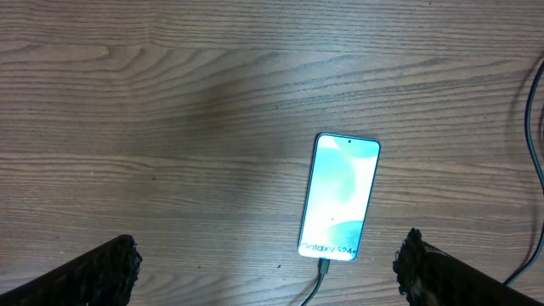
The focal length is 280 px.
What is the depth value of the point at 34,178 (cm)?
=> 33cm
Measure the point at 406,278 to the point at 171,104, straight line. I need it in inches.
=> 11in
